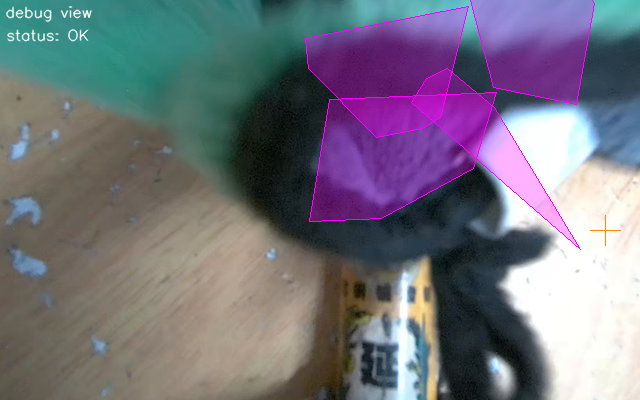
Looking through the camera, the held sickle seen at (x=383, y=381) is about 7.6 cm away.
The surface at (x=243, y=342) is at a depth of 10.0 cm.
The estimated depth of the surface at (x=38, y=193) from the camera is 10.4 cm.
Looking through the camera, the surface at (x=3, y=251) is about 10.3 cm away.
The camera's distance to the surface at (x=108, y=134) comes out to 10.5 cm.
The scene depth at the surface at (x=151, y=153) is 10.4 cm.
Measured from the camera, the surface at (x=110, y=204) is 10.3 cm away.
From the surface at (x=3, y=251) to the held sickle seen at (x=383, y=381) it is 9.2 cm.
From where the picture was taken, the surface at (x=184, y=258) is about 10.2 cm away.
